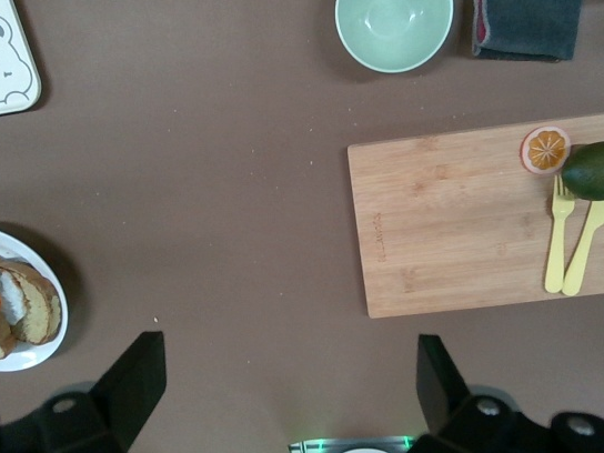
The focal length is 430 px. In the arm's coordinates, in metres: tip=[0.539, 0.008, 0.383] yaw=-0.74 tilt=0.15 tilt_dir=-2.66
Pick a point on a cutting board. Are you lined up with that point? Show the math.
Cutting board: at (452, 214)
Spot straight below the gripper: (327, 156)
Offset right in the picture ≈ 0.155 m
Offset up in the picture ≈ -0.072 m
Picture right, in the arm's axes = (cos(yaw), sin(yaw)) = (cos(-0.74), sin(-0.74)) = (0.738, -0.674)
Picture up, in the arm's axes = (-sin(yaw), cos(yaw)) = (0.674, 0.738)
Move = offset right * picture right + offset up * picture up = 0.155 * (0.738, -0.674) + (-0.072) * (0.674, 0.738) = (0.066, -0.158) m
Goal = tip + move = (0.539, 0.008) + (0.066, -0.158) = (0.605, -0.150) m
Distance to move = sqrt(0.066^2 + (-0.158)^2) = 0.171 m
Lined up (within 0.02 m)? 0.171 >= 0.02, so no
